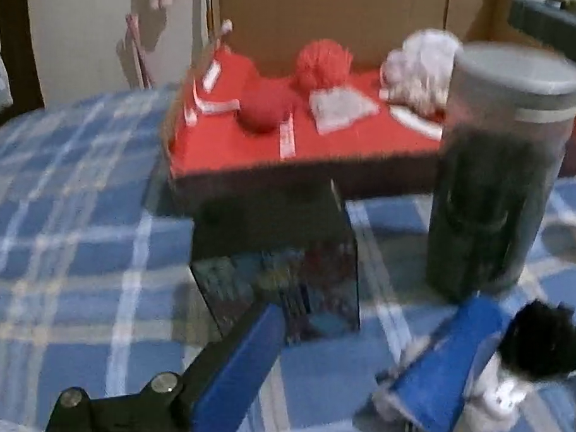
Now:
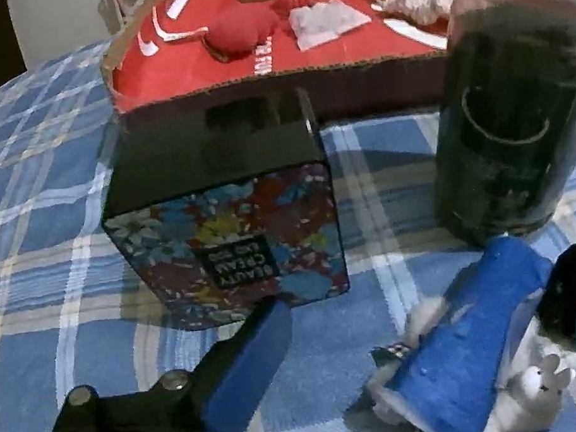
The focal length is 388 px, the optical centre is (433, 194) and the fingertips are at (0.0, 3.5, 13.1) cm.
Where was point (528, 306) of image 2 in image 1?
[491, 343]
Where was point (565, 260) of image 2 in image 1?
[521, 314]
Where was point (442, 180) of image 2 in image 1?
[432, 252]
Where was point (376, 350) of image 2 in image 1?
[378, 373]
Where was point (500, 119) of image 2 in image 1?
[474, 209]
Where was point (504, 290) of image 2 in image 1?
[473, 331]
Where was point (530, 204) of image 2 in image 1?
[497, 272]
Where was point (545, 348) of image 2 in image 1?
[504, 375]
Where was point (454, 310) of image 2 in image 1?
[436, 343]
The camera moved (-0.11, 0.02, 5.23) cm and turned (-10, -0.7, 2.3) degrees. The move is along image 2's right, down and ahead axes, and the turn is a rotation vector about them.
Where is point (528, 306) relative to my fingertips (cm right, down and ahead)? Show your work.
Match in image 1: (491, 343)
Lens distortion: too large to triangulate
Depth ≈ 11.8 cm
Right of the camera ≈ 3.0 cm
Down from the camera ≈ 3.6 cm
Offset = (right, down, depth) - fingertips = (3.0, 3.6, 11.8) - (0.0, 3.5, 13.1) = (3.0, 0.1, -1.3) cm
Between the fingers? maybe
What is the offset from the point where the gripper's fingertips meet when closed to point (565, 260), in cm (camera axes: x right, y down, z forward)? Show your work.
Match in image 1: (521, 314)
Lens distortion: small
Without the rotation = (521, 314) rotated by (10, 0.7, -2.3) degrees = (526, 240)
Disparity in x = 526 - 565 = -39 px
Pixels from centre = 526 - 433 = 93 px
Depth = (focal length × move right - pixels from centre × move ahead) / disparity = (388 × (-0.11) - 93 × 5.23) / (-39) = (-42.68 - 486.39) / (-39) = -529.07 / (-39) = 13.6 cm
Right of the camera ≈ 4.9 cm
Down from the camera ≈ 2.5 cm
Offset = (right, down, depth) - fingertips = (4.9, 2.5, 13.6) - (0.0, 3.5, 13.1) = (4.9, -1.0, 0.5) cm
Between the fingers? maybe
